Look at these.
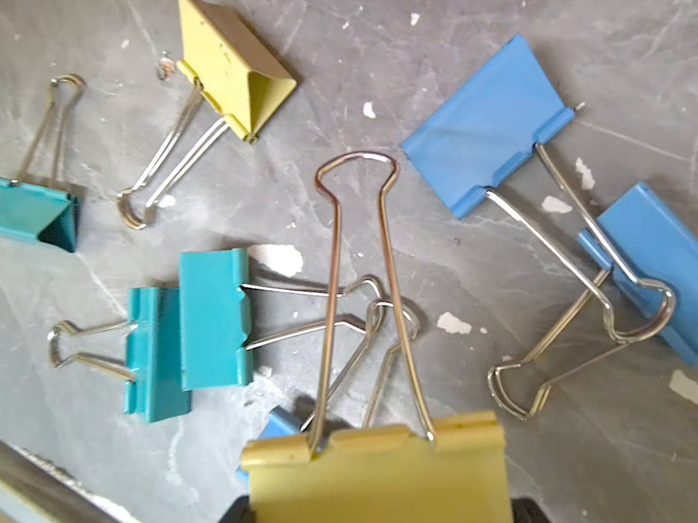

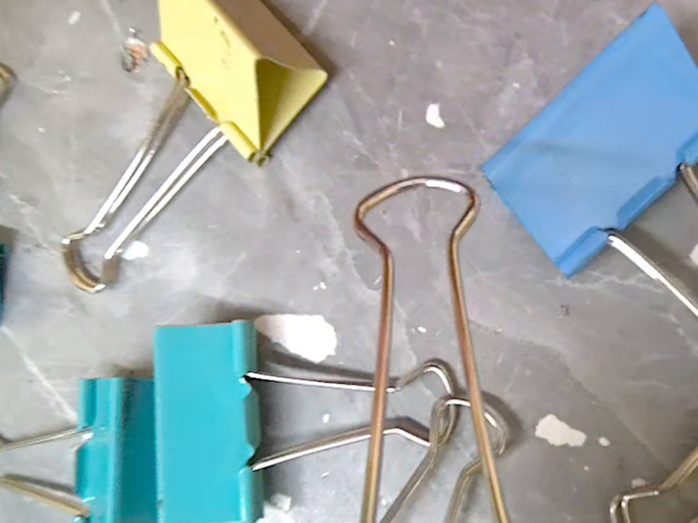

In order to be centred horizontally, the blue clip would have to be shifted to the left.
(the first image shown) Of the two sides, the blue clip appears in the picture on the right.
